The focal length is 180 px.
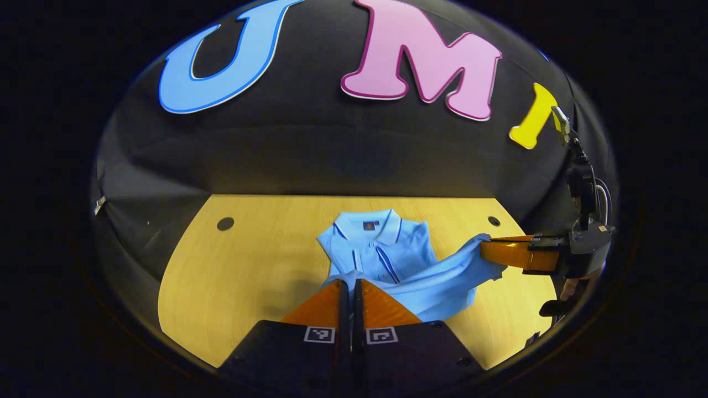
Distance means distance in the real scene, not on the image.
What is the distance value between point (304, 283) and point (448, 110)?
18.87 inches

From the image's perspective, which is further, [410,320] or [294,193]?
[294,193]

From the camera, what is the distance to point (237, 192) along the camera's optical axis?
0.44 m

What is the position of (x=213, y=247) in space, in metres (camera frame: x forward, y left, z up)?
(0.318, 0.337, -0.122)

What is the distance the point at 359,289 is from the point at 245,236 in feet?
1.17

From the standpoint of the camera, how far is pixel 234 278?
271mm

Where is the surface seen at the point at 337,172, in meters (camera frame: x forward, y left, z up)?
(0.402, 0.037, 0.079)

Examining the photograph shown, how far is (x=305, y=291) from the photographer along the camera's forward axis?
11.00 inches

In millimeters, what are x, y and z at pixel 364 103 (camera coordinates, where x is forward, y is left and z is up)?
(263, -21, 198)

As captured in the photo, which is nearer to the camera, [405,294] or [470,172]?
[405,294]

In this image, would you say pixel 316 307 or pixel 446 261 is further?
pixel 446 261

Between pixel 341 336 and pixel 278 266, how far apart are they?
0.30m

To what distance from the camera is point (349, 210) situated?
0.47m

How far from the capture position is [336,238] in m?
0.38

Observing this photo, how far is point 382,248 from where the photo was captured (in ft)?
1.21

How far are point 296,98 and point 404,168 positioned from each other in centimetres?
29.1

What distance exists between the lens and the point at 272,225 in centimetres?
39.9

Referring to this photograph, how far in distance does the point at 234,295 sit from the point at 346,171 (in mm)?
391

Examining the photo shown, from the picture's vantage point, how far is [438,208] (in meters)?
0.49

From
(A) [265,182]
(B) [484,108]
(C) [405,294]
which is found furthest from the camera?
(A) [265,182]

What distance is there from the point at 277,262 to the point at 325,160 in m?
0.26

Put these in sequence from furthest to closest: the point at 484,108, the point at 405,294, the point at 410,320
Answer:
the point at 484,108 → the point at 405,294 → the point at 410,320

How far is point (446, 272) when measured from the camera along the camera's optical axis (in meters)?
0.17
